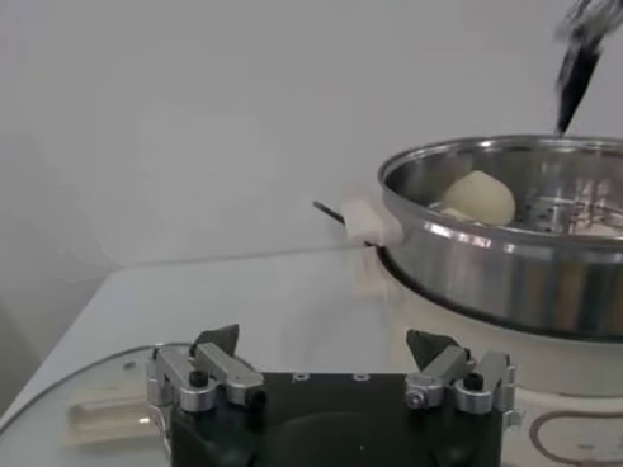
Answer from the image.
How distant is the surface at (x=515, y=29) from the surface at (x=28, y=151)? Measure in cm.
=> 73.4cm
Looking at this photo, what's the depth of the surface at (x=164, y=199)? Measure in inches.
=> 26.2in
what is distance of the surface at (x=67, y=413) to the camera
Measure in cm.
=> 35.7cm
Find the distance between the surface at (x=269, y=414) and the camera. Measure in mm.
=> 141mm
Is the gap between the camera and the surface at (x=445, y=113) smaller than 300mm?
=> No
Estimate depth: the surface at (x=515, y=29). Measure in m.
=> 0.590m
